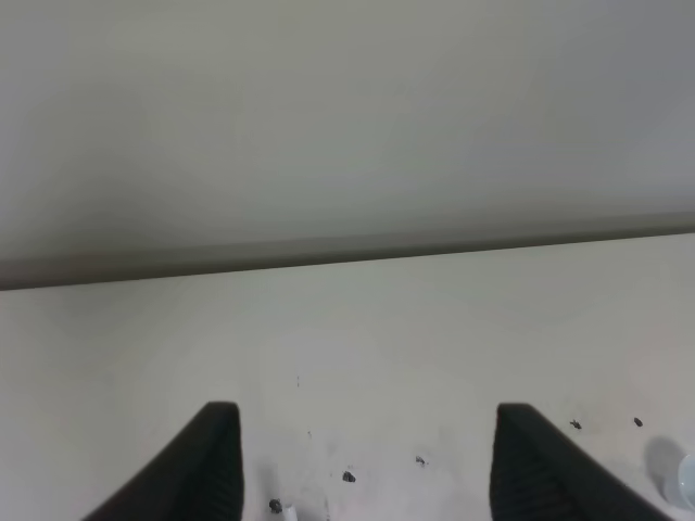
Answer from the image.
farther from camera: point <564, 21> or point <564, 251>? Tell me briefly. Between point <564, 21> and point <564, 251>, the more distant from the lens is point <564, 251>.
Locate the grey wall with one point. (Use "N/A" if it's out of view.) <348, 129>
